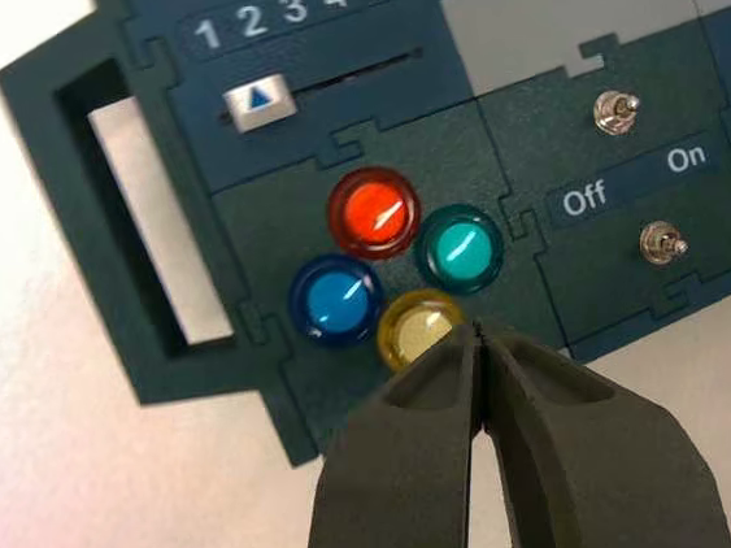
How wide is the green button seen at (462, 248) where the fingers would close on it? About 21 mm.
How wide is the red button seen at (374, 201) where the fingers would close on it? About 31 mm.
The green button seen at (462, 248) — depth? About 197 mm.
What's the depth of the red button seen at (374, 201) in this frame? About 191 mm.
